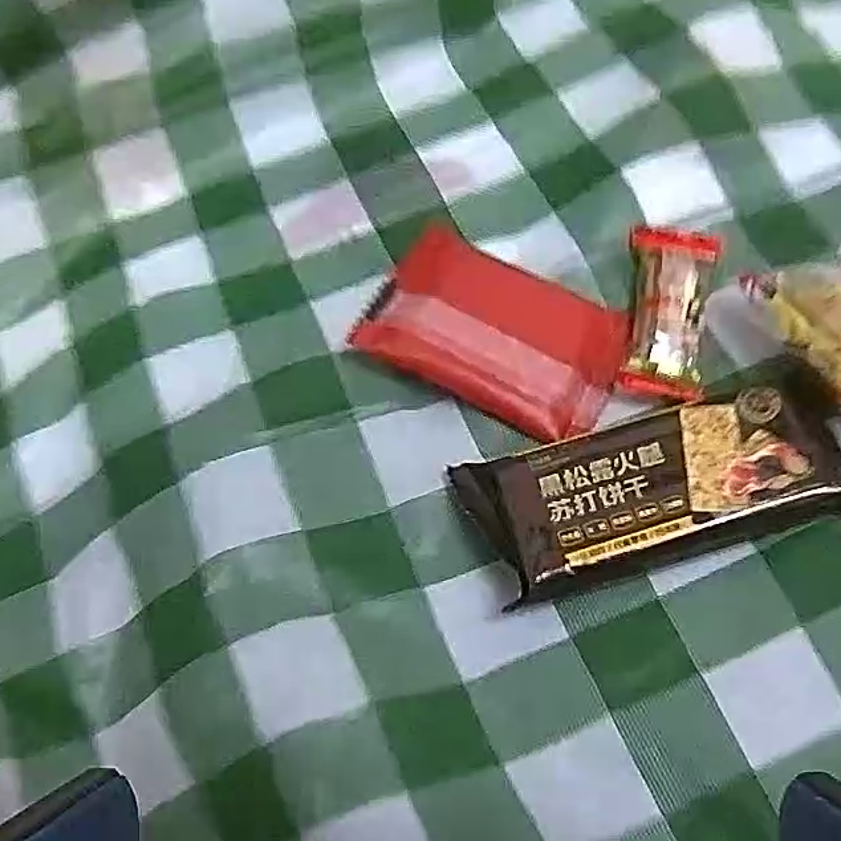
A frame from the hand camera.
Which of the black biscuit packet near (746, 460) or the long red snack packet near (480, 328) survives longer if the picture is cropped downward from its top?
The black biscuit packet.
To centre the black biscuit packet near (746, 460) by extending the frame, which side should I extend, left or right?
Right.
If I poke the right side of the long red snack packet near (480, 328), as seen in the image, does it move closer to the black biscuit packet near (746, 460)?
No.
